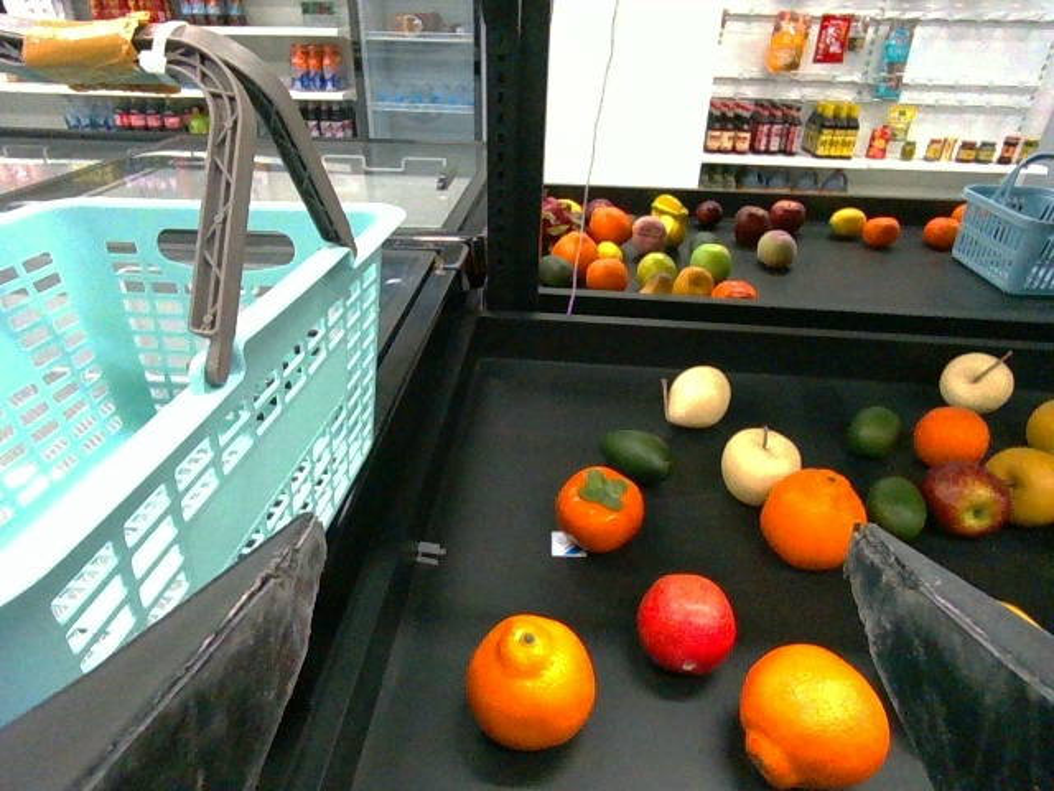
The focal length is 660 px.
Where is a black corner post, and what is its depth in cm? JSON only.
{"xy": [517, 23], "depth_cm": 80.6}
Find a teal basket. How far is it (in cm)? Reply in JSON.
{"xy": [144, 477], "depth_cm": 22.8}
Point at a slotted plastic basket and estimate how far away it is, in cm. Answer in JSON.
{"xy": [1005, 243], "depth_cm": 131.3}
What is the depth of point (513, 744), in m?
0.470
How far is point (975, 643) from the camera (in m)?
0.075
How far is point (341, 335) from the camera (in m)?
0.412
